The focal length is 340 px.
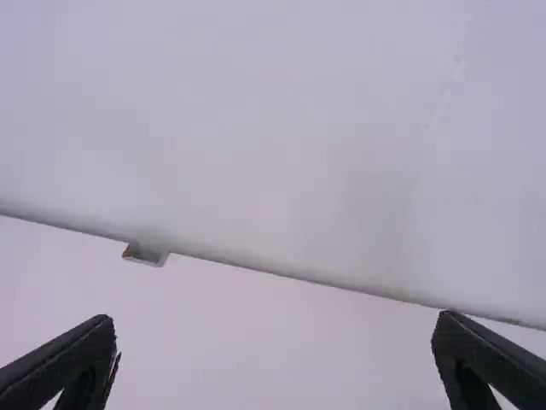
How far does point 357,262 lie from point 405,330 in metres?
0.12

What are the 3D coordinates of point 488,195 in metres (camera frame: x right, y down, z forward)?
(0.251, -0.016, 0.388)

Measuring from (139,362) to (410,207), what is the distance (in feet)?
1.25

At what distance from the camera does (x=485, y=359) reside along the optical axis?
7.2 centimetres

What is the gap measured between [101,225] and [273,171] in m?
0.31

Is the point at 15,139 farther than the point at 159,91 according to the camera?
Yes

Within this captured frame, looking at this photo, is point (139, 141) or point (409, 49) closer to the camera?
point (409, 49)

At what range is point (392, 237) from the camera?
17.88 inches

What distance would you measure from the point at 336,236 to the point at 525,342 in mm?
329

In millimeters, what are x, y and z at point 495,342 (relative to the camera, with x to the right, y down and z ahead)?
(47, 29, 71)

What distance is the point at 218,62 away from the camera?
33.9cm

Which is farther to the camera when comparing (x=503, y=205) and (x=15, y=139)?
(x=15, y=139)

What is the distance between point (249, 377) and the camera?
40.2 cm

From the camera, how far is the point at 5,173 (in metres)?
0.50

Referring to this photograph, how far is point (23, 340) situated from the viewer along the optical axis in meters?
0.39

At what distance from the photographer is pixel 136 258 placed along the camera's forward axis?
0.50 m

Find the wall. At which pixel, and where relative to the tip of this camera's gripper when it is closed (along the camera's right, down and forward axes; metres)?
(273,128), offset (-0.001, -0.125, 0.283)

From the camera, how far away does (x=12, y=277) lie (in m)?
0.45
